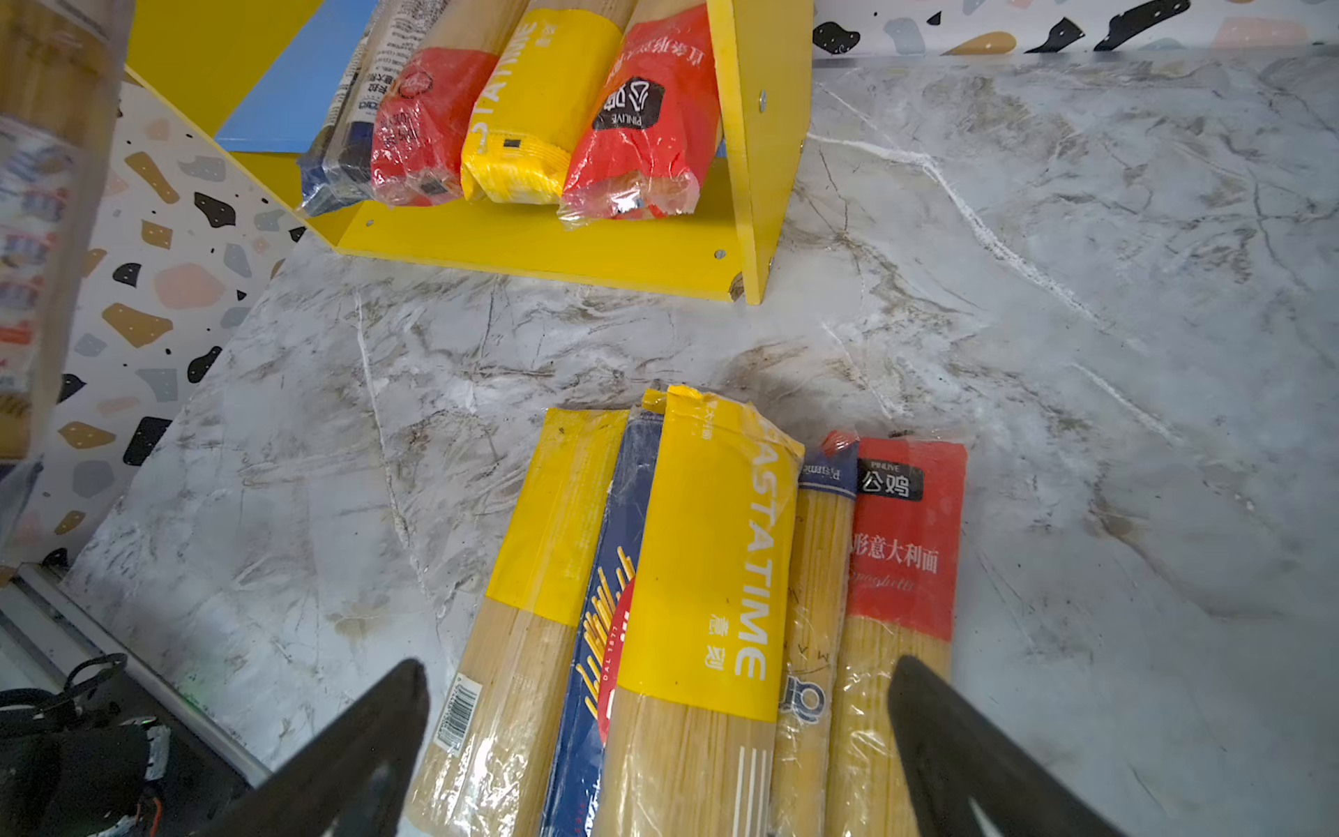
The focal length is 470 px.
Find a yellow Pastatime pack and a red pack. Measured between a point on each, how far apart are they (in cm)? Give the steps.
Yellow Pastatime pack: at (708, 600), depth ≈ 23.2 cm
Red pack: at (913, 475), depth ≈ 27.4 cm
Offset in the image plane ≈ 13.5 cm
Depth offset = 27.4 − 23.2 = 4.2 cm
Total distance = √(offset in the image plane² + depth offset²) = √(13.5² + 4.2²) = 14.1 cm
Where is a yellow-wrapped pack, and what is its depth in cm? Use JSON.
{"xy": [476, 794], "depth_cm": 27.6}
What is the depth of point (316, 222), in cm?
52.5
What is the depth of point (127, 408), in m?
0.541
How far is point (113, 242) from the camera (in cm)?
50.6
